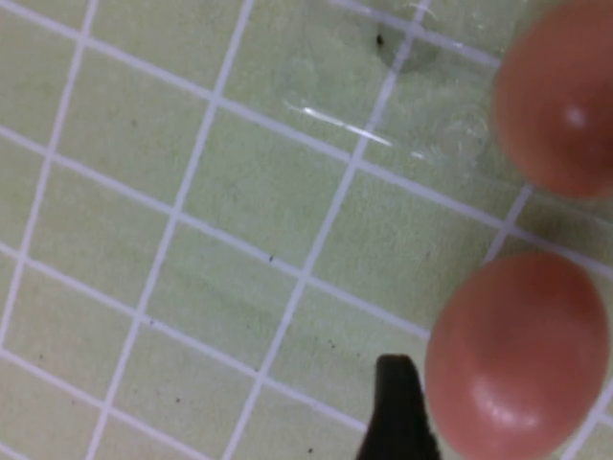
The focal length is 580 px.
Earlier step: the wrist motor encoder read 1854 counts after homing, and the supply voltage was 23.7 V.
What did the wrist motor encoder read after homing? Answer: The wrist motor encoder read 1854 counts.
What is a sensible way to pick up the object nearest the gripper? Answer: Close the fingers gently around its sides so that it doesn't roll or slip away.
What is the Euclidean distance between the egg seen at (517, 356) and the spot at (317, 440)? Round it. Answer: My estimate is 0.09 m.
The spot at (514, 394) is it farther from camera than the spot at (252, 333)? Answer: No
How far does the camera sit from the egg seen at (517, 356)? Round it. Answer: 0.15 m from the camera.
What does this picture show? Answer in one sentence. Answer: Two smooth reddish rounded objects and a clear plastic item are on a speckled green surface with pale grid lines, with a dark gripper tip at the bottom edge.
Is the separation between the spot at (542, 92) and the camera under 0.19 m? Answer: Yes
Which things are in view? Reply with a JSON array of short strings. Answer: ["reddish egg-shaped object", "reddish rounded object", "clear plastic item", "green surface with pale grid lines", "dark gripper tip"]
